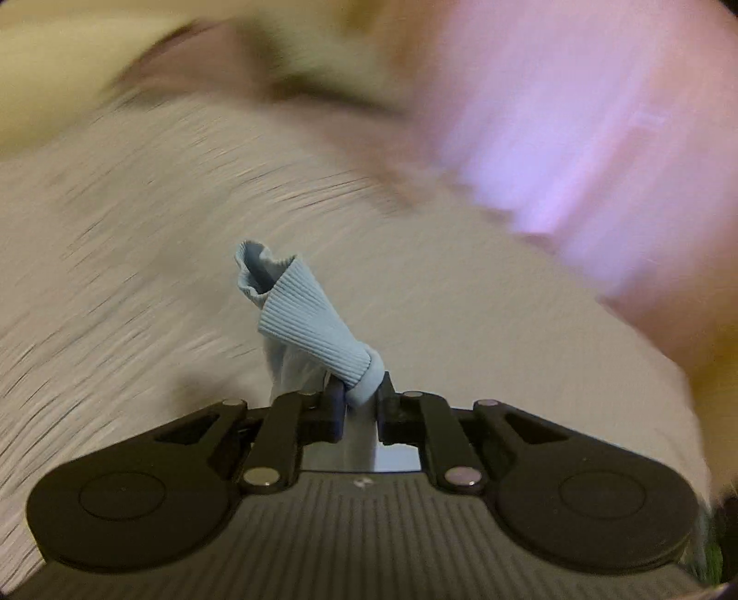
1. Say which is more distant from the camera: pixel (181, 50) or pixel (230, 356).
pixel (181, 50)
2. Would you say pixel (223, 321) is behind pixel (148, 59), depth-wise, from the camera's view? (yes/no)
no
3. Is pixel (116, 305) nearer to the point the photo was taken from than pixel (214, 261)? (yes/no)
yes
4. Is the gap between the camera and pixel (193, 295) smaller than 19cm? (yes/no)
no
